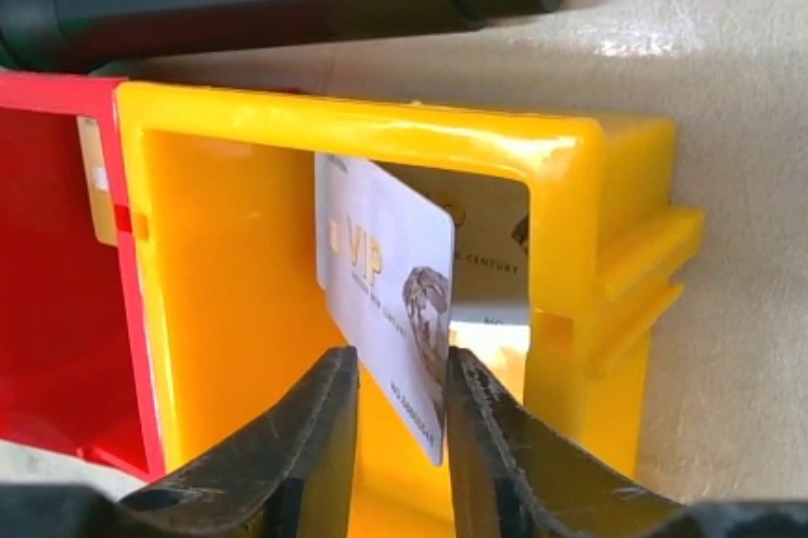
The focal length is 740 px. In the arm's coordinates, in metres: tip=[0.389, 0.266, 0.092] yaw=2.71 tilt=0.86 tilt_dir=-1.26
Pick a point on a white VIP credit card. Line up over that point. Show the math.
White VIP credit card: pixel (382, 239)
Where the gripper would land: (412, 358)
Offset right in the image ≈ -0.015 m
Offset up in the image ≈ 0.022 m
Image right, in the arm's axes = (cos(yaw), sin(yaw)) = (cos(2.71), sin(2.71)) = (-0.908, 0.418)
Image up, in the arm's axes = (-sin(yaw), cos(yaw)) = (-0.418, -0.908)
Move = offset right * image right + offset up * image up = -0.015 * (-0.908, 0.418) + 0.022 * (-0.418, -0.908) = (0.004, -0.026) m
Target = tip + move = (0.389, 0.266) + (0.004, -0.026) = (0.393, 0.240) m
Distance to move = sqrt(0.004^2 + (-0.026)^2) = 0.026 m
Lined up before the move (within 0.02 m)? 0.026 >= 0.02, so no
